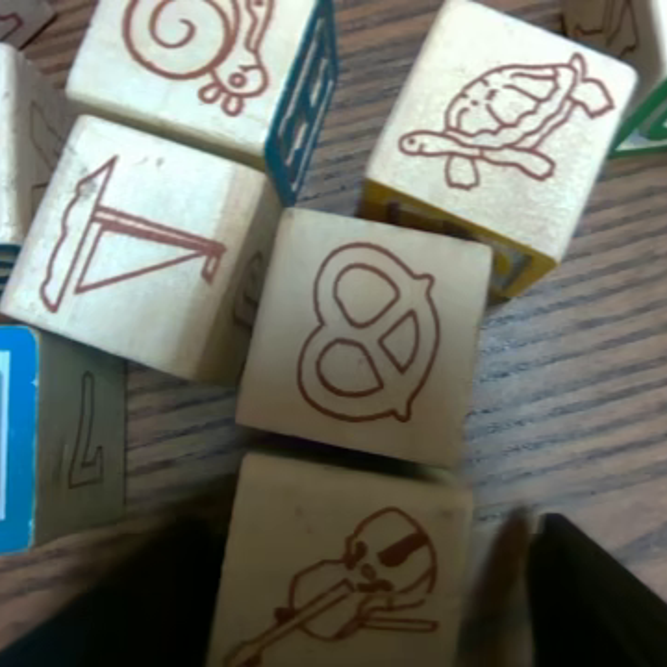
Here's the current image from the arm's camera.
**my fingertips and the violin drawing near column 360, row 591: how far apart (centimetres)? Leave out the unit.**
2

